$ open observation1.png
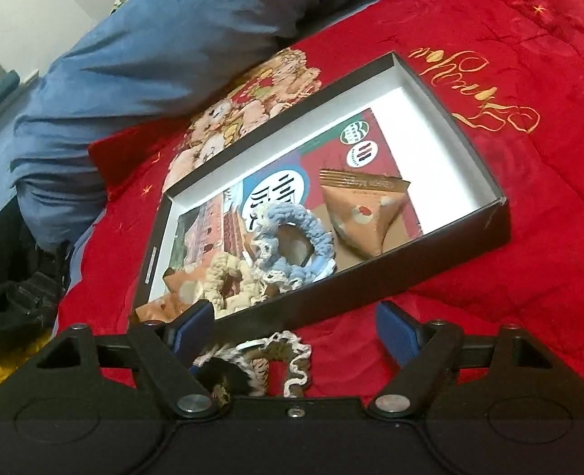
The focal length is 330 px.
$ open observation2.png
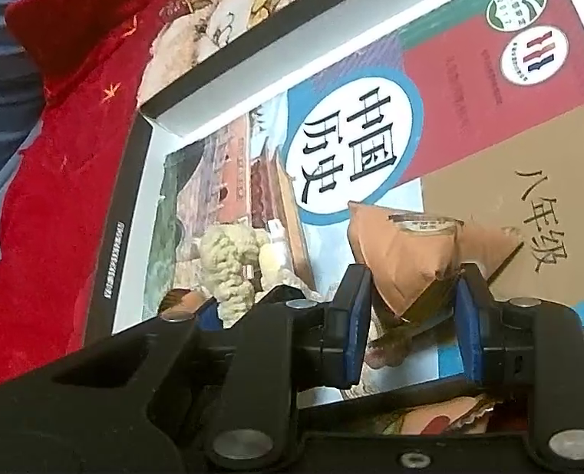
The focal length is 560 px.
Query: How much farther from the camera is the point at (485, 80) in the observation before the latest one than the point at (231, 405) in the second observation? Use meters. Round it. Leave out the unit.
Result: 0.17
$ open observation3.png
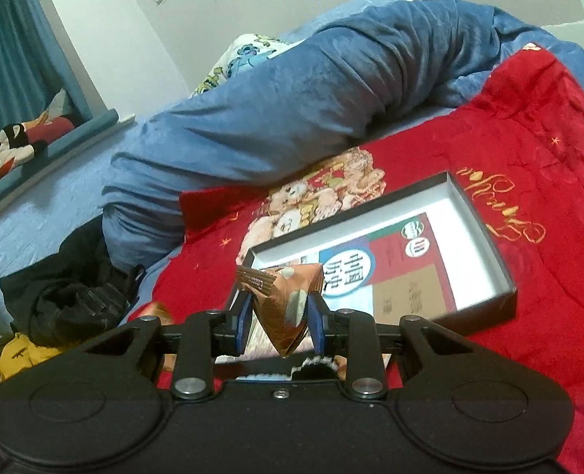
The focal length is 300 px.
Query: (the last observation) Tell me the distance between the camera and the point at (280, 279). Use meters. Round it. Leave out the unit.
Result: 0.13
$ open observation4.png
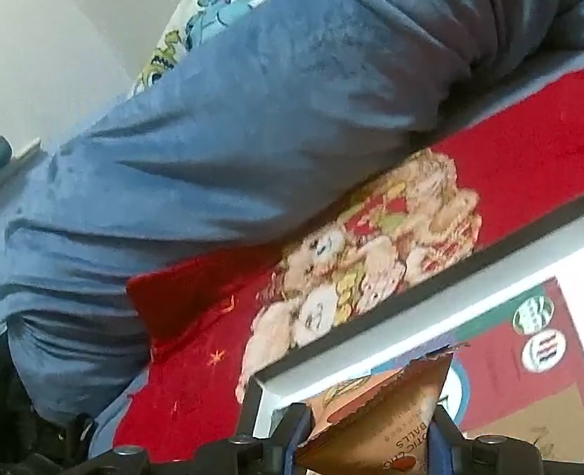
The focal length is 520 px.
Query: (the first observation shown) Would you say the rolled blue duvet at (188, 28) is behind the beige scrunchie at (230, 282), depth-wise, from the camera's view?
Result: Yes.
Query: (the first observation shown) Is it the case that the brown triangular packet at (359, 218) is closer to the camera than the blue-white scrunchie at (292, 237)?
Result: Yes.
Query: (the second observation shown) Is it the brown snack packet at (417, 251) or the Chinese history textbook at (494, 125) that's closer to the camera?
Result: brown snack packet
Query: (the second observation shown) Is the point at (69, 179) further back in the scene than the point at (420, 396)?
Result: Yes.
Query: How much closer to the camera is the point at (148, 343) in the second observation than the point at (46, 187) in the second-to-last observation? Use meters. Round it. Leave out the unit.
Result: 0.69
